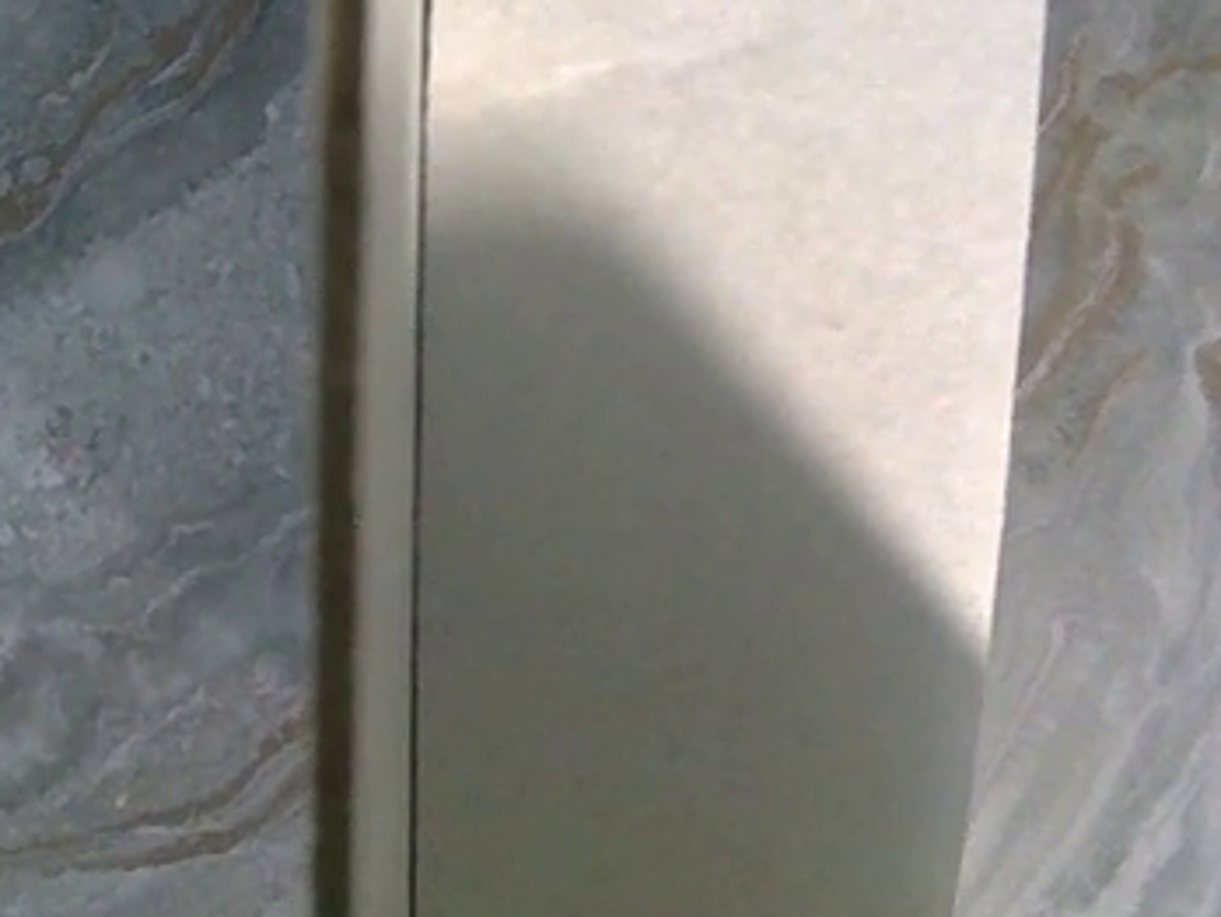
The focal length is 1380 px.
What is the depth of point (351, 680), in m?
0.058
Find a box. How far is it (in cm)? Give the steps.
Position in the image: (697, 362)
Edge pixels: (323, 499), (991, 502)
Apparent span = √((991 − 323)² + (502 − 499)²) = 668 px
Physical span ≈ 2.9 cm
Depth = focal length × physical span ÷ apparent span = 1380 × 2.9 ÷ 668 = 6.0 cm
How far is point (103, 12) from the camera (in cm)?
24.3
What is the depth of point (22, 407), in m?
0.239
